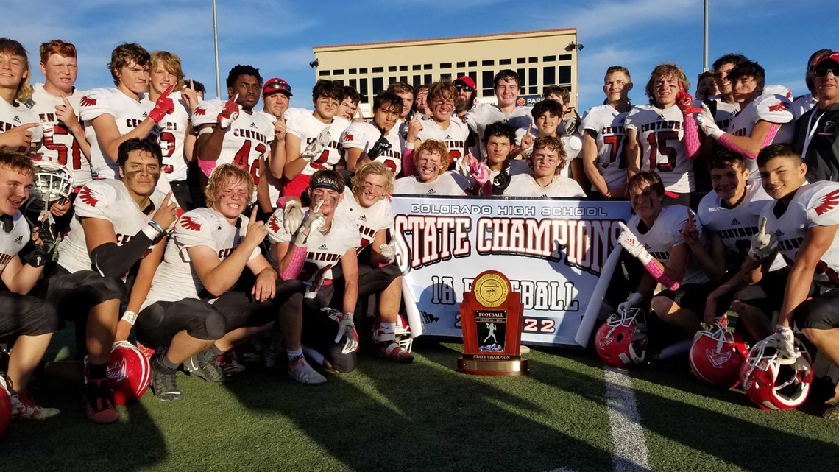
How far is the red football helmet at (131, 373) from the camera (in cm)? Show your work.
Edge pixels: (126, 340), (126, 404)
Physical size ~ 37.6 cm
Apparent size = 404 - 340 = 64 px
Focal length ~ 640 px
Depth = focal length * physical size / apparent size = 640 * 37.6 / 64 = 376.0 cm
